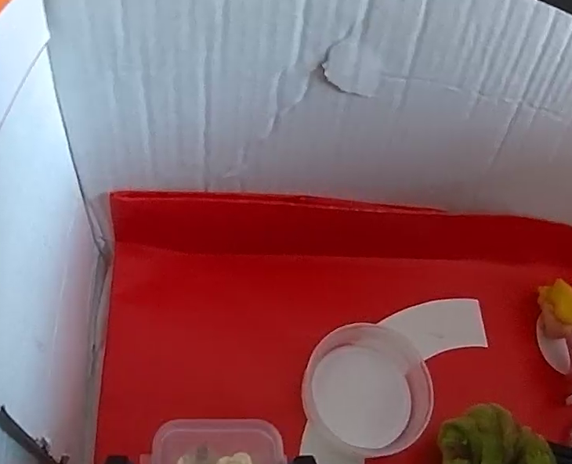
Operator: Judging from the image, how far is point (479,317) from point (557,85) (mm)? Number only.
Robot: 90
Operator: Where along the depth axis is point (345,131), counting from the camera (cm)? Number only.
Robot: 14.0
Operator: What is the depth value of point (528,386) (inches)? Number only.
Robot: 6.2
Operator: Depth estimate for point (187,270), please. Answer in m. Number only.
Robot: 0.161
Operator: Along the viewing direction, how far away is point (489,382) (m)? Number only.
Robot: 0.156
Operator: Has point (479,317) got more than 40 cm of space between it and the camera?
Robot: No
